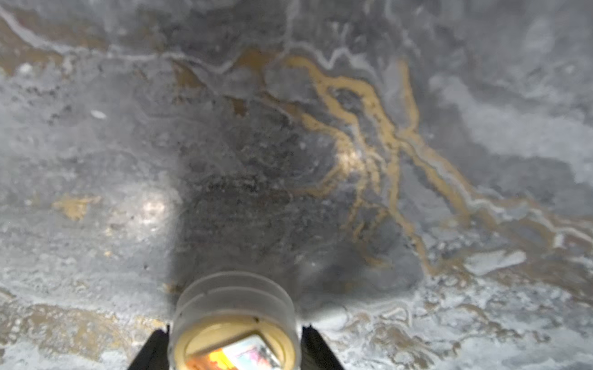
The distance from the camera to the white bottle cap located at (235, 361) comes out to 8.9 centimeters.
The distance from the camera to the spot at pixel (518, 358) comes out to 12.8 centimeters.
The distance from the camera to the spot at pixel (33, 346) comes out to 9.7 centimeters.
The distance from the camera to the spot at pixel (39, 69) comes out to 5.7 centimeters.
The distance from the camera to the spot at pixel (147, 301) comes out to 9.4 centimeters.
